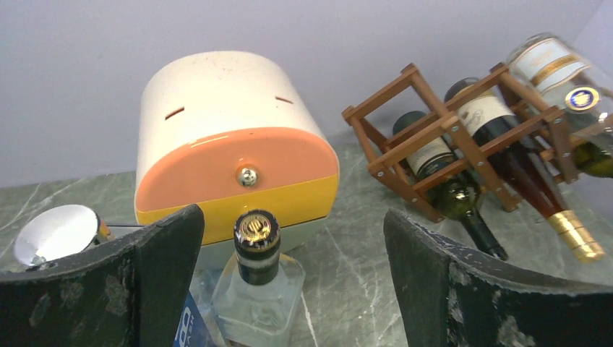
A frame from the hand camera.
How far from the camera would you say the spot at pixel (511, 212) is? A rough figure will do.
about 0.58 m
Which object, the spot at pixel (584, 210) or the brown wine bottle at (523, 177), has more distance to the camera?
the spot at pixel (584, 210)
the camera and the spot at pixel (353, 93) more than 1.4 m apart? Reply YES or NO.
NO
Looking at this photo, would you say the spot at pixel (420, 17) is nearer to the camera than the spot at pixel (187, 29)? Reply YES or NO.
NO
